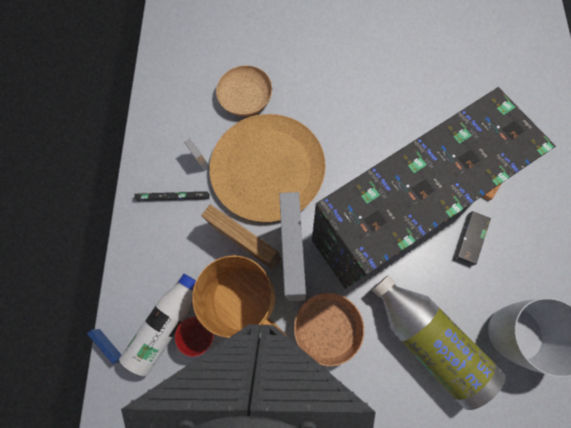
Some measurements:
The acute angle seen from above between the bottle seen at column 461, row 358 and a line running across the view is 49 degrees.
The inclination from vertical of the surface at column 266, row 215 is 59 degrees.
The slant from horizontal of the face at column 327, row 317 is 0 degrees.
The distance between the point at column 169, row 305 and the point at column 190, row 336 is 6.1 centimetres.
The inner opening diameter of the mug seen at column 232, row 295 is 9.3 centimetres.
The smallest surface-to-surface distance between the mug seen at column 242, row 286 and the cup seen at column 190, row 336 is 0.5 centimetres.
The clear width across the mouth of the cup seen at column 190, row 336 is 4.7 centimetres.
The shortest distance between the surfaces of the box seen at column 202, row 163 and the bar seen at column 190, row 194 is 3.9 centimetres.
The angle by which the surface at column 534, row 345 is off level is 1 degree.
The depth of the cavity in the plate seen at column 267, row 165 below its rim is 1.3 centimetres.
